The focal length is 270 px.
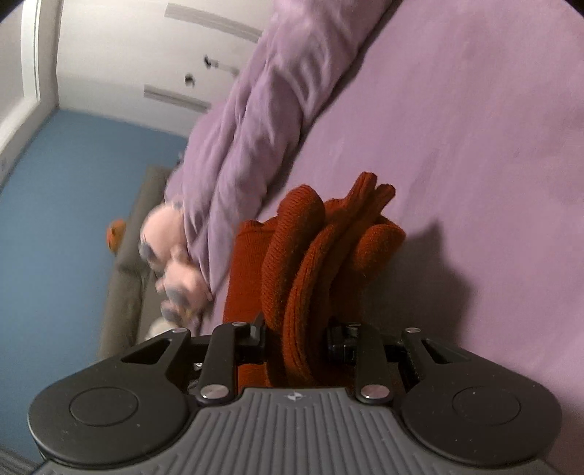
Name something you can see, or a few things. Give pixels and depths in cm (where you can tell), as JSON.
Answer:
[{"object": "blue floor", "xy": [54, 237]}, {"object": "pink soft toy", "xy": [175, 252], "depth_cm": 92.3}]

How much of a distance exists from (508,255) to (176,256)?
3.166 ft

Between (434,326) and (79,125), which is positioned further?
(79,125)

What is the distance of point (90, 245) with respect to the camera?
1.703 m

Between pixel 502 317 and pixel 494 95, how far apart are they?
0.555 feet

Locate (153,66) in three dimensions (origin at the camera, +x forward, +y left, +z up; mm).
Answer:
(1665, 1189, 1521)

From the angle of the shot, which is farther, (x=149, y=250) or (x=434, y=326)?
(x=149, y=250)

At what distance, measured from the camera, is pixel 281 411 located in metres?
0.052

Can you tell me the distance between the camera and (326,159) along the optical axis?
0.405 metres

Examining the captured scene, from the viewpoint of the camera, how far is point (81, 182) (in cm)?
176.3

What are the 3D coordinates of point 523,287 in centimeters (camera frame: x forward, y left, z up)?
(12.1, -13.5, -2.2)

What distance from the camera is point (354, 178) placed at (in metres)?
0.325

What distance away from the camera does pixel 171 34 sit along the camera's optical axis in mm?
1440

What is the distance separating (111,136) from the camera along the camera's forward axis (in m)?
2.003

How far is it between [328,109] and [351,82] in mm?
71

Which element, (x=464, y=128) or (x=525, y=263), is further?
(x=464, y=128)

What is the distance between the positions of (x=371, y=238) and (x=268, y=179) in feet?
1.726

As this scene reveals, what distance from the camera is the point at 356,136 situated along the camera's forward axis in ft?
1.118
